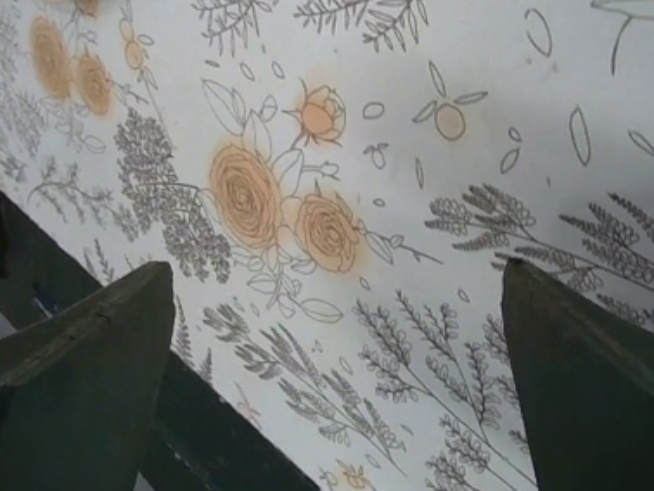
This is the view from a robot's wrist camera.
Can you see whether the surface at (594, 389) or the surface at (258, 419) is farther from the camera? I think the surface at (258, 419).
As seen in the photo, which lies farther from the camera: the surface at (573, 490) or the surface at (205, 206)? The surface at (205, 206) is the more distant one.
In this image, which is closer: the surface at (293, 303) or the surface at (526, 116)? It looks like the surface at (526, 116) is nearer.
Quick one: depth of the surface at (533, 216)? Approximately 0.163 meters.
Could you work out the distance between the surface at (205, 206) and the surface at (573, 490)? roughly 0.189 meters
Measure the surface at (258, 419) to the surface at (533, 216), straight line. The distance is about 0.173 meters.
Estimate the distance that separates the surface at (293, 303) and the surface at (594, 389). That's roughly 0.159 meters.
